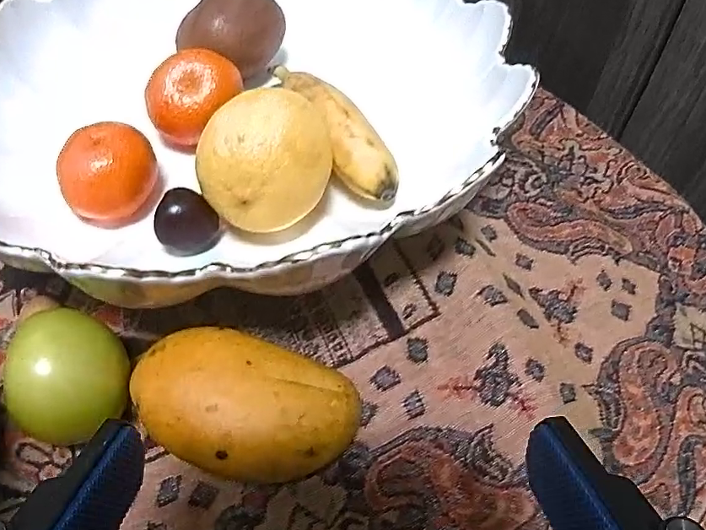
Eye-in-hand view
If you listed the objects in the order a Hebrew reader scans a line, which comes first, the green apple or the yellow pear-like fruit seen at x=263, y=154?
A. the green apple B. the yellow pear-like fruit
B. the yellow pear-like fruit
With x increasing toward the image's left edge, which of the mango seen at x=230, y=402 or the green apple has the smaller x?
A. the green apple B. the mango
B. the mango
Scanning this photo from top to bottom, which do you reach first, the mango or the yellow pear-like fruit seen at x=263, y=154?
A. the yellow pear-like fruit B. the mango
A. the yellow pear-like fruit
